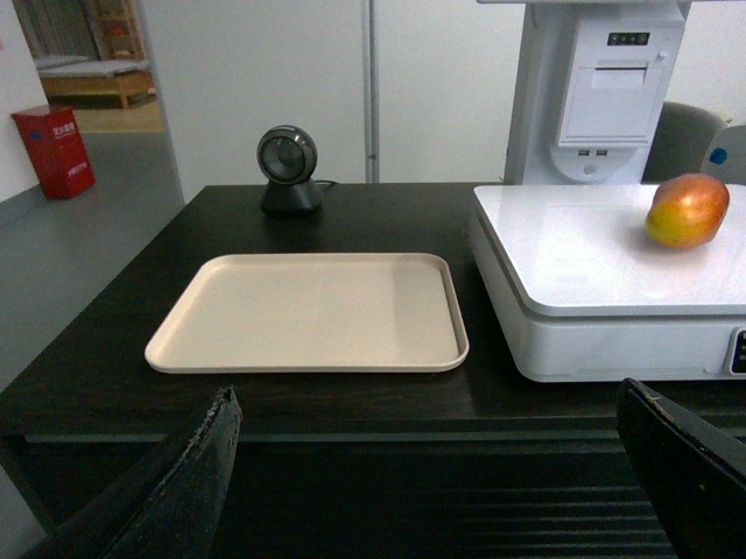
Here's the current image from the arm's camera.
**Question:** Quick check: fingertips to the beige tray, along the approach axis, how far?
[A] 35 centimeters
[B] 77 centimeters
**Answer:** A

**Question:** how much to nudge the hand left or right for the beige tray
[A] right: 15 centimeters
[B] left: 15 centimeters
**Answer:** B

